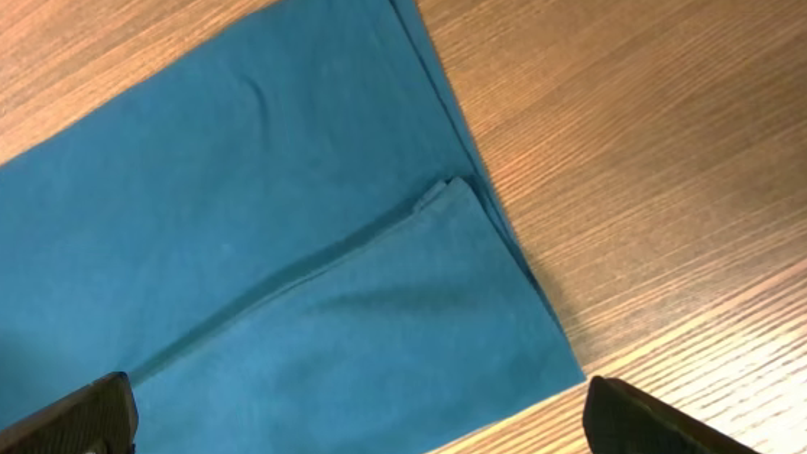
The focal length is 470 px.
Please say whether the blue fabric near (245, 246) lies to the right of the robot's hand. no
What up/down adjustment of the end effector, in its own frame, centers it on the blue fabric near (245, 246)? down: 3.5 inches
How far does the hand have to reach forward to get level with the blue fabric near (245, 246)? approx. 9.4 inches
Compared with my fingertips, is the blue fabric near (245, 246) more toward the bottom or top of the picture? top
